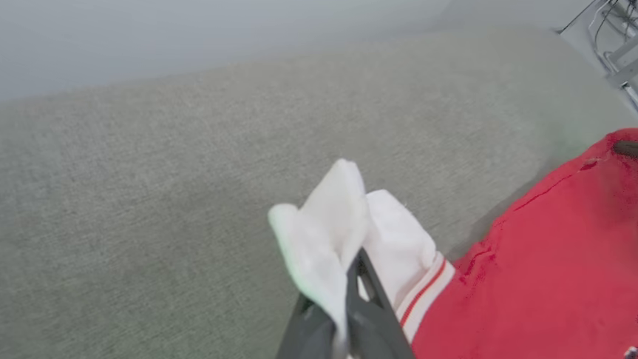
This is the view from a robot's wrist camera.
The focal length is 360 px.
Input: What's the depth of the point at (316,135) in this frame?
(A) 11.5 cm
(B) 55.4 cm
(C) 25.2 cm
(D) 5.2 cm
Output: (C)
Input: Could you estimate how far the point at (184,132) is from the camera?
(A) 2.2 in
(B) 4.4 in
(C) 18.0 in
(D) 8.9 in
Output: (D)
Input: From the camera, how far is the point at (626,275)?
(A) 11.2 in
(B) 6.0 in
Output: (A)
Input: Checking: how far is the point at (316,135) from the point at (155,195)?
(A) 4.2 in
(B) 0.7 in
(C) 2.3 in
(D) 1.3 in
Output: (A)
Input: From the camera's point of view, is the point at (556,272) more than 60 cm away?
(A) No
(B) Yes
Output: (A)
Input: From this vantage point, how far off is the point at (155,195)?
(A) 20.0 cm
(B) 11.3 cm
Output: (A)
